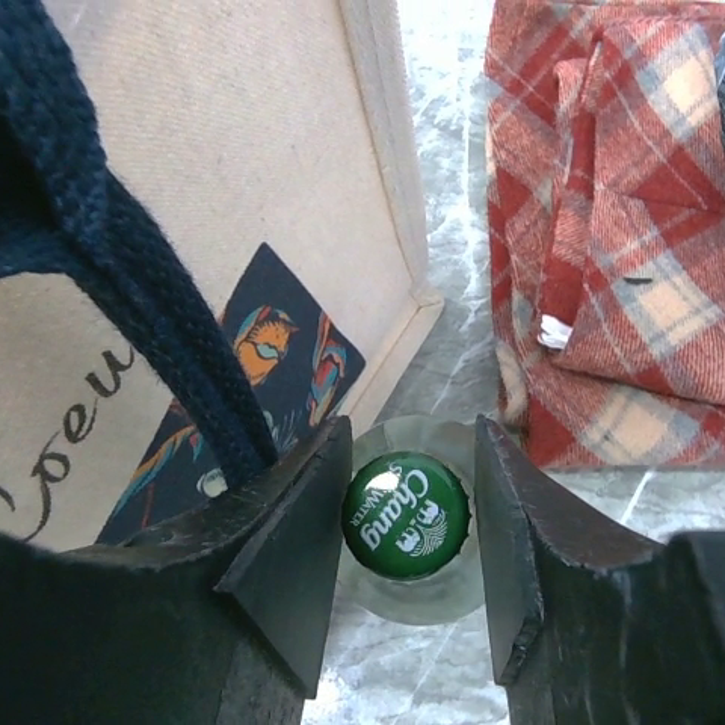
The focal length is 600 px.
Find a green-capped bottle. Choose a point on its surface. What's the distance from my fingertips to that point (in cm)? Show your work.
Where the fingertips would meet: at (409, 432), depth ~ 14.9 cm
Green-capped bottle: at (411, 558), depth ~ 12.0 cm
Ahead = object depth - fingertip depth = 12.0 - 14.9 = -2.9 cm
Right of the fingertips ~ 0.1 cm
Down from the fingertips ~ 2.2 cm
Straight-line distance = sqrt(ahead**2 + right**2 + down**2) = sqrt((-2.9)**2 + 0.1**2 + 2.2**2) = 3.6 cm
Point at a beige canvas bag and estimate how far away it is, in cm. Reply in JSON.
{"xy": [257, 127], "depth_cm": 11.9}
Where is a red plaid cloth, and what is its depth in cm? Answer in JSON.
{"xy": [617, 74], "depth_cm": 30.0}
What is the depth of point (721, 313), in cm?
27.2
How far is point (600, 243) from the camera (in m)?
0.278
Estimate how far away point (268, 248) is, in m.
0.149
